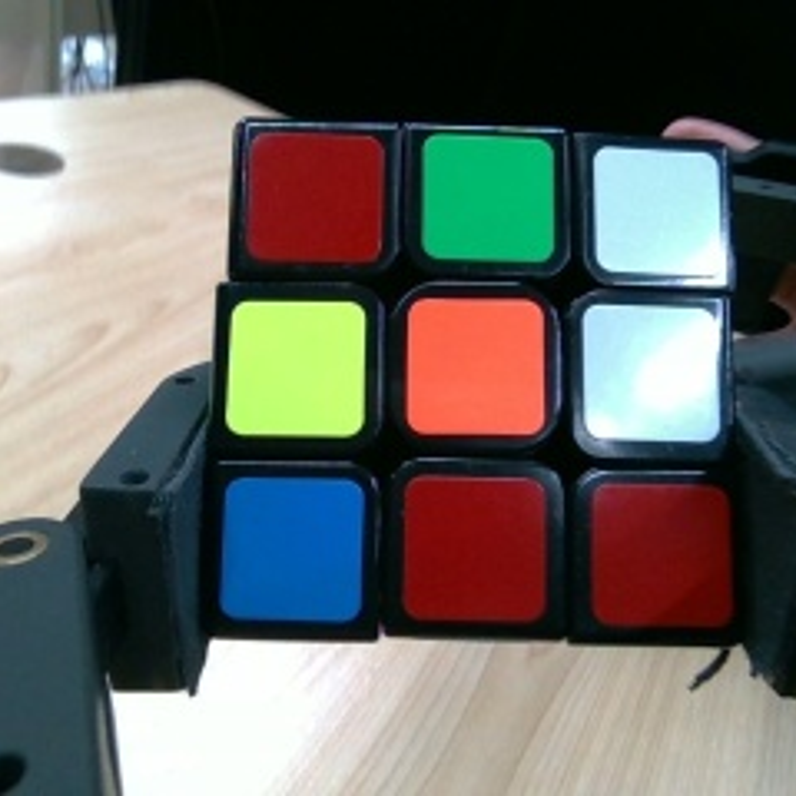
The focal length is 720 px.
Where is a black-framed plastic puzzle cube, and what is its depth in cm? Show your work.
Position in the image: (479, 376)
Opposite edges: (218, 377), (732, 383)
Size in pixels = sqrt((732 - 218)^2 + (383 - 377)^2) = 514 px
Real size: about 6.0 cm
Depth = focal length * real size / size in pixels = 720 * 6.0 / 514 = 8.4 cm
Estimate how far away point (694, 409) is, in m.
0.08
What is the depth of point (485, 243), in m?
0.09
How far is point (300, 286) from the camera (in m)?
0.09
